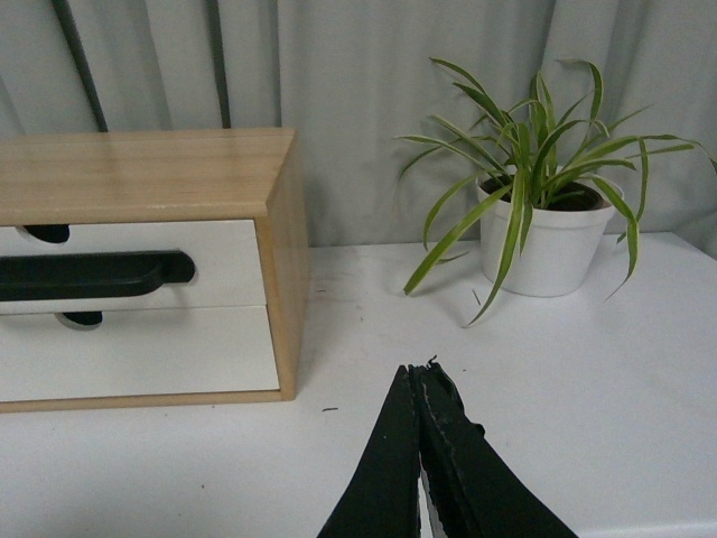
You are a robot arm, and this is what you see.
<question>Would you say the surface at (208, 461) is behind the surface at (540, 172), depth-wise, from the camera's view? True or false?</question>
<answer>False.</answer>
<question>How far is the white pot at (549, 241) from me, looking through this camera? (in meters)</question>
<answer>0.530 metres.</answer>
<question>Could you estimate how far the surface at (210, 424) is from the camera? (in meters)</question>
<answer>0.418 metres.</answer>
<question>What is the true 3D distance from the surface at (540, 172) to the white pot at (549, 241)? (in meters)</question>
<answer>0.090 metres.</answer>
